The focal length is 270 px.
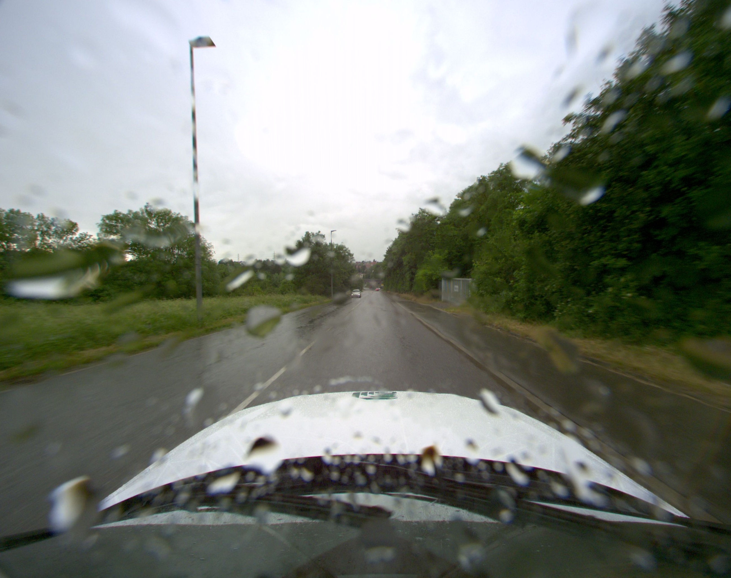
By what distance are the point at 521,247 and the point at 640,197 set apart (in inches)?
245

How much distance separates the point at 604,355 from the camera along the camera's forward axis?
17.7ft

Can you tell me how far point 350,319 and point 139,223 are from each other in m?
30.8

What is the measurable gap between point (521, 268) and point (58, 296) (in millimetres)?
35655

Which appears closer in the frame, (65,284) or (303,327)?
(303,327)

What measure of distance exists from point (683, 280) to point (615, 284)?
1040 mm

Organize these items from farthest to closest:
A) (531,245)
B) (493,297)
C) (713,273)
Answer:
(493,297), (531,245), (713,273)

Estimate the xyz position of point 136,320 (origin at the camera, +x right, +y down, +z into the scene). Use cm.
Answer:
(-737, 102, 861)

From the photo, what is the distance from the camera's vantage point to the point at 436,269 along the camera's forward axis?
2753cm

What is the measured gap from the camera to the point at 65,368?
17.1ft

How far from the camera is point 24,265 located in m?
29.9

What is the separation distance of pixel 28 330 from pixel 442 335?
10167mm

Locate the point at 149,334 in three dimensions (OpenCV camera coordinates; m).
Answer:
(-6.39, 1.33, 7.92)

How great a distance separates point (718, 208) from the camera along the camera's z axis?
4.94 metres

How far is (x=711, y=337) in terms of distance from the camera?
4851 millimetres

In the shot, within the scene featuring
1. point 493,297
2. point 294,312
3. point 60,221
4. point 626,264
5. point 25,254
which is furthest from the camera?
point 60,221

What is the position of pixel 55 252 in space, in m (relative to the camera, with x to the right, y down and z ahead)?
(-37.43, -4.10, 32.46)

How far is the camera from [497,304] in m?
12.3

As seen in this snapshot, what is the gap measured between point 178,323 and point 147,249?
32.0 metres

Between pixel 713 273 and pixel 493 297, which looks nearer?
pixel 713 273

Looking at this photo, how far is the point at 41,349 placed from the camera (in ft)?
17.6

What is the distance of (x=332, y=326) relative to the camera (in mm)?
10769

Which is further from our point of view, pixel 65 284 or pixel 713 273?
pixel 65 284
